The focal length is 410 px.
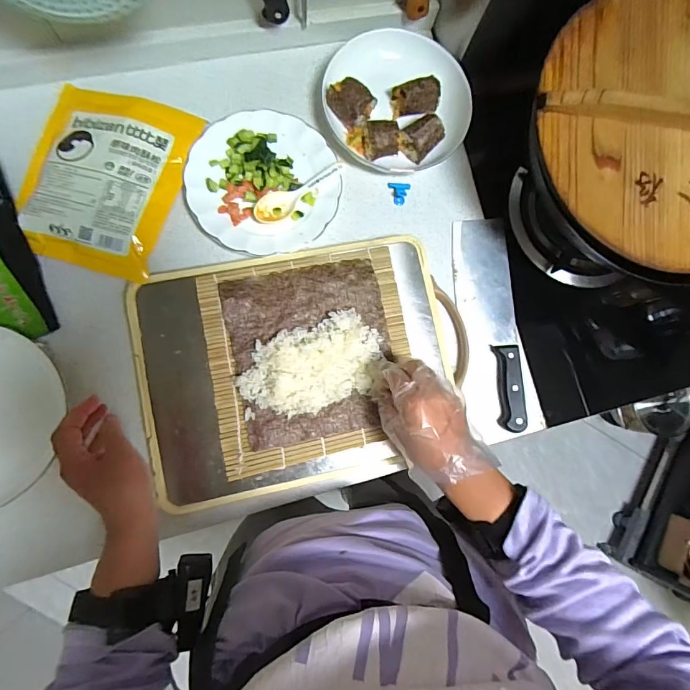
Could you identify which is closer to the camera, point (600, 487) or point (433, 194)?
point (433, 194)

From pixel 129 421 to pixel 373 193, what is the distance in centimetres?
42.2

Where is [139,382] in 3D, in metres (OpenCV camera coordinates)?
(-0.237, 0.044, 0.478)

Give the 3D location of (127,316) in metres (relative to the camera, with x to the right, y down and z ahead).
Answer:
(-0.255, -0.033, 0.486)

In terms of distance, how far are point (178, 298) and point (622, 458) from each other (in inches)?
59.37

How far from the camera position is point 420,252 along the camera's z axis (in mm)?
530

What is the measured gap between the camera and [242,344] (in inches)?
19.17

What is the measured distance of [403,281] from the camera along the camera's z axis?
521 millimetres

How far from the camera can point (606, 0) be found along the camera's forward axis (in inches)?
17.26

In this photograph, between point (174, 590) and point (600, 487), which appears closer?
point (174, 590)

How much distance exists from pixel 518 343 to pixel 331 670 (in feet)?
1.41

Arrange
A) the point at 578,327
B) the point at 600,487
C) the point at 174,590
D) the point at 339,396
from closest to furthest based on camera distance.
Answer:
the point at 174,590, the point at 339,396, the point at 578,327, the point at 600,487

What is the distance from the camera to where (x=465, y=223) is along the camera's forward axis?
0.57 metres

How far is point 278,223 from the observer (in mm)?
524

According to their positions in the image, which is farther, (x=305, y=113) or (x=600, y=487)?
(x=600, y=487)

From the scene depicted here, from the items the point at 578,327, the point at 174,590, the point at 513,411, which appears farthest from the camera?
the point at 578,327

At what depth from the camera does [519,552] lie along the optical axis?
1.125ft

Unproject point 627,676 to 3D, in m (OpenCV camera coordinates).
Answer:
(0.200, 0.235, 0.293)

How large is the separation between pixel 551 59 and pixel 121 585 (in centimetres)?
63.2

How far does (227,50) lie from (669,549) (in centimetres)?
161.2

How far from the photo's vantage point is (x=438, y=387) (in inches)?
15.98

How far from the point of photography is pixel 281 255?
517 mm

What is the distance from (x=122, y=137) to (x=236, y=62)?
0.19 metres
